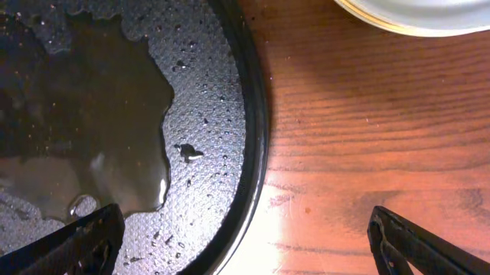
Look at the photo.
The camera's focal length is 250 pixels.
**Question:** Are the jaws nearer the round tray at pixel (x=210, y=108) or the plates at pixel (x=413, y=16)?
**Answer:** the round tray

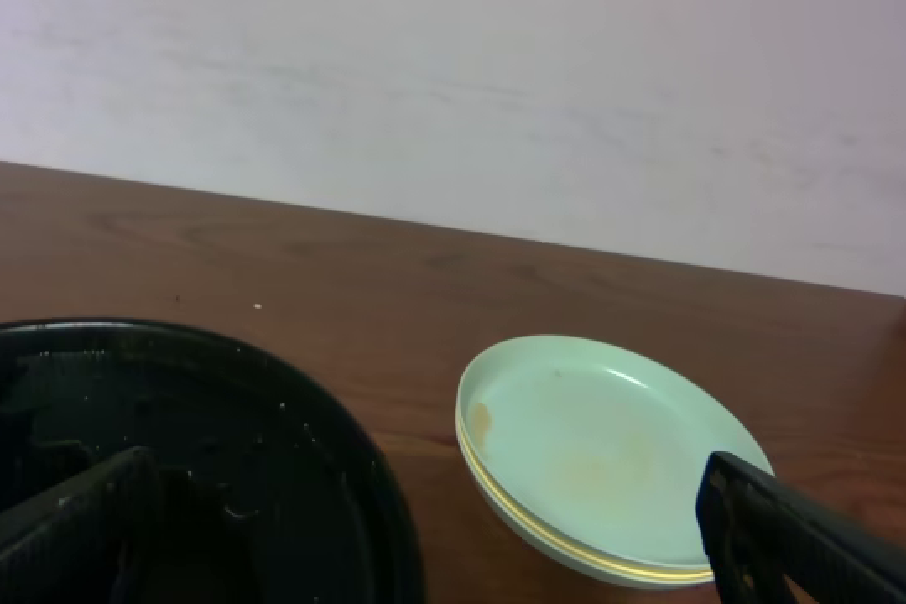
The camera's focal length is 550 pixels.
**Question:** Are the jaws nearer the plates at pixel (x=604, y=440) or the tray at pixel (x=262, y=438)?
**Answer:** the tray

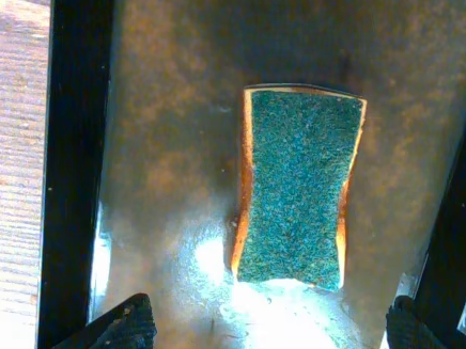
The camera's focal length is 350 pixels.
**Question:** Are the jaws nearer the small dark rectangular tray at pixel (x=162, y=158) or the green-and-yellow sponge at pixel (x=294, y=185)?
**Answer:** the green-and-yellow sponge

